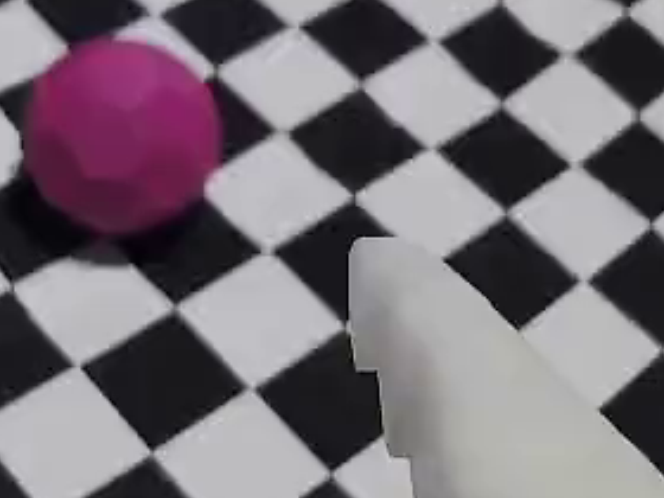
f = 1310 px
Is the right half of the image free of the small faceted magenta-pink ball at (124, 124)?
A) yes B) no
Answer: A
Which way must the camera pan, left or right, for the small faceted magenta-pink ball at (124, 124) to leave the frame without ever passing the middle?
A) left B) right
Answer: B
